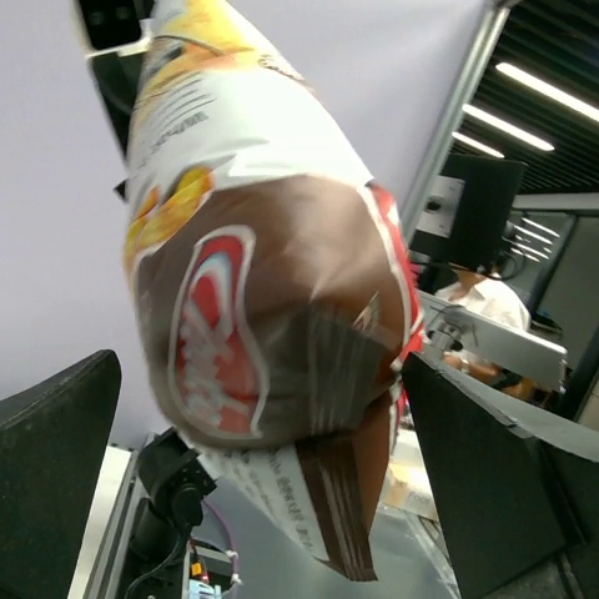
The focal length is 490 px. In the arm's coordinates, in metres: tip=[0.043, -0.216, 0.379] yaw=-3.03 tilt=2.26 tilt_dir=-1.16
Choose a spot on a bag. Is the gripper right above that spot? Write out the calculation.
Bag: pixel (267, 268)
Spot straight below the gripper: (265, 367)
Error right in the image: about -0.010 m
Error up in the image: about -0.027 m, after correcting for the viewing angle (in raw pixels, the point is above the landing spot)
Image right, in the arm's axes = (cos(yaw), sin(yaw)) = (cos(-3.03), sin(-3.03)) = (-0.994, -0.111)
Image up, in the arm's axes = (-sin(yaw), cos(yaw)) = (0.111, -0.994)
Move = error right * image right + error up * image up = -0.010 * (-0.994, -0.111) + (-0.027) * (0.111, -0.994) = (0.007, 0.028) m
New position = tip + move = (0.043, -0.216) + (0.007, 0.028) = (0.050, -0.188) m
Distance to move = sqrt(0.007^2 + 0.028^2) = 0.029 m
Lined up (within 0.02 m)? 0.029 >= 0.02, so no
